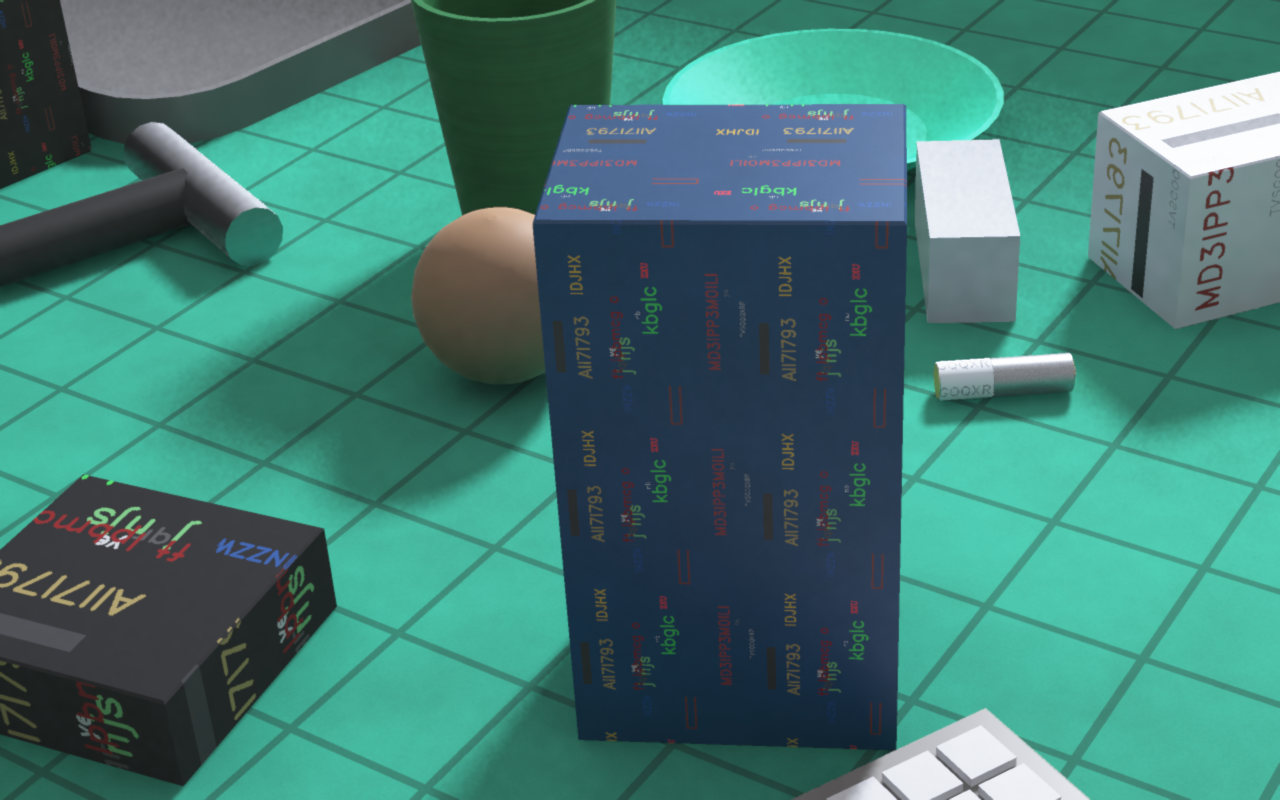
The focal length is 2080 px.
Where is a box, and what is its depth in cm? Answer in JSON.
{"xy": [729, 417], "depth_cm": 55.6}
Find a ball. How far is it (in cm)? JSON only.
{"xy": [482, 297], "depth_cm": 75.4}
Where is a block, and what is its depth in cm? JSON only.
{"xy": [966, 232], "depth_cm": 80.1}
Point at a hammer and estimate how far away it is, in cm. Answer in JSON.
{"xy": [145, 212], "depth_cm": 89.7}
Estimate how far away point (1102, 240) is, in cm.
84.2
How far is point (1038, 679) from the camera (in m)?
0.64
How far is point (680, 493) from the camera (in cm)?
57.1
